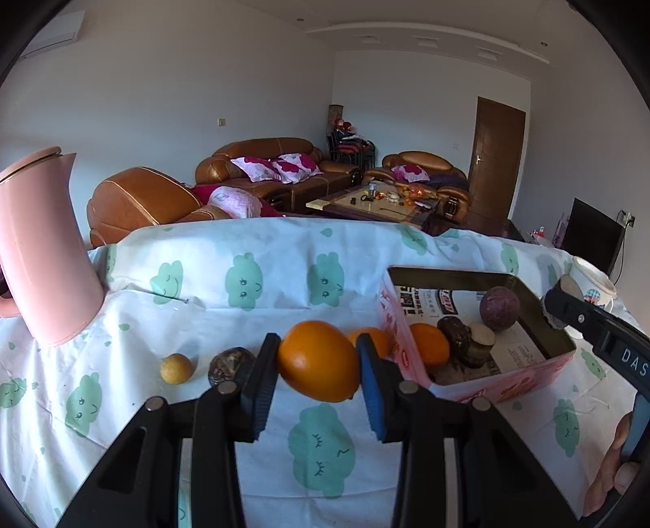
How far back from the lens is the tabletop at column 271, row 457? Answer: 5.1 in
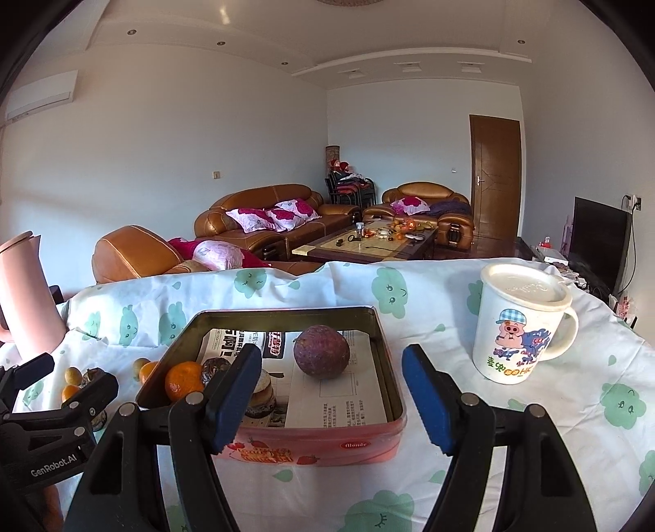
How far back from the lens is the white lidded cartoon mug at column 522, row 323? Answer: 6.2 in
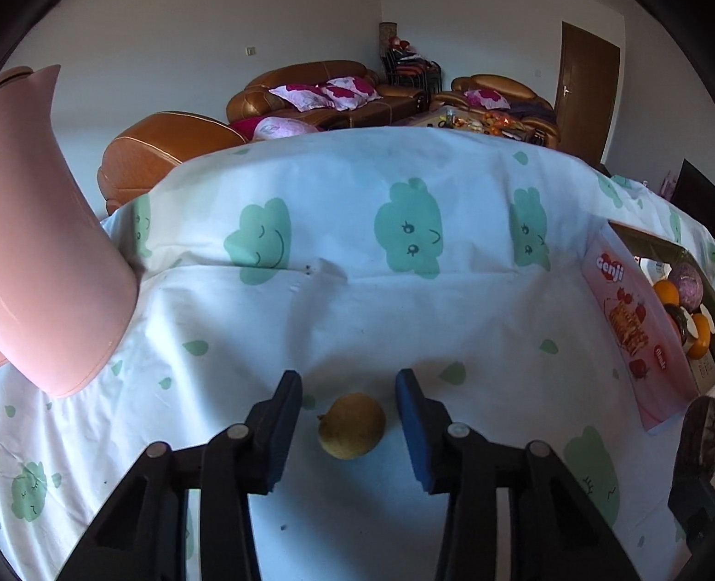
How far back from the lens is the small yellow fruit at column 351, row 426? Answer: 3.6 in
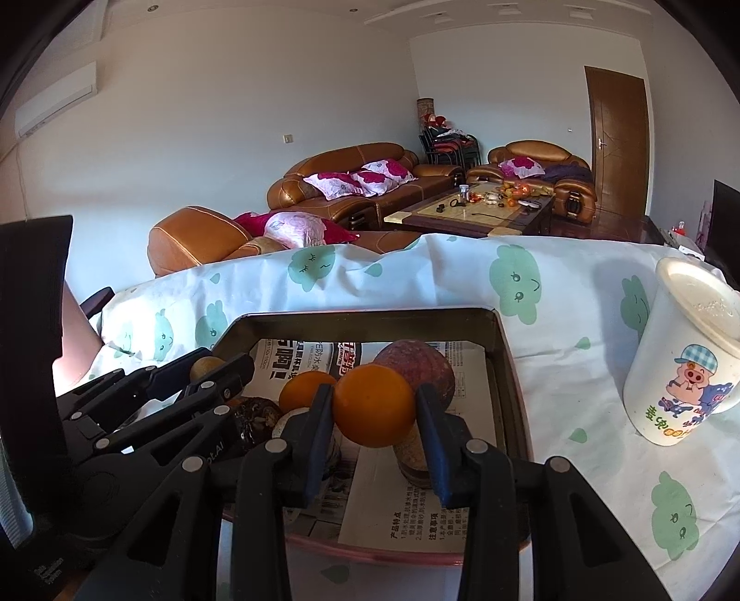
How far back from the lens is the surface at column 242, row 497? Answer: 2.0 in
